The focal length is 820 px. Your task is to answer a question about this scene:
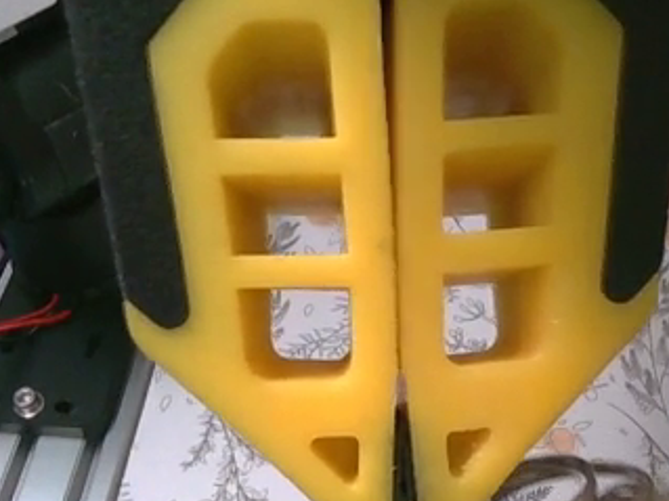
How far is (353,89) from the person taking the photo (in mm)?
73

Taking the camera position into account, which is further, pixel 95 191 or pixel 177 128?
pixel 95 191

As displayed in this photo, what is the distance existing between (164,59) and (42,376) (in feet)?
1.128

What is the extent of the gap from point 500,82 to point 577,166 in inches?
0.57

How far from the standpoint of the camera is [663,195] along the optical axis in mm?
76

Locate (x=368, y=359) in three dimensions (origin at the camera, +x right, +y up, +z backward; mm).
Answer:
(3, -11, -80)

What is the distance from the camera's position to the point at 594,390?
14.95 inches

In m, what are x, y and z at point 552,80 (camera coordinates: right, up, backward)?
(0.020, 0.015, -0.075)

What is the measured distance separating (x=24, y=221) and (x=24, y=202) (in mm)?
23

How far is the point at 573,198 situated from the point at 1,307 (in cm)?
39.5

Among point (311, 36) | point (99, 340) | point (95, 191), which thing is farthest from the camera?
point (99, 340)

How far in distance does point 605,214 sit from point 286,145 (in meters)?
0.031

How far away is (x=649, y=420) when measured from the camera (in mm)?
368

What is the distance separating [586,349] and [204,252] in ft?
0.127

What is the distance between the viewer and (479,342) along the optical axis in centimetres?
40.2

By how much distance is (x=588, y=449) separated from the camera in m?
0.359

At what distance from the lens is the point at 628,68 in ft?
0.240

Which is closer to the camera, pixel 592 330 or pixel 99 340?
pixel 592 330

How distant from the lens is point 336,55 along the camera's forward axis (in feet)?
0.237

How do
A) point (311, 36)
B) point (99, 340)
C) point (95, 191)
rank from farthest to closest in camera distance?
point (99, 340) → point (95, 191) → point (311, 36)

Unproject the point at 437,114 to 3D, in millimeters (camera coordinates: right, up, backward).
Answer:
(9, 12, -74)

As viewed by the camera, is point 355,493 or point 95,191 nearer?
point 355,493

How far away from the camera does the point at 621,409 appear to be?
14.64 inches
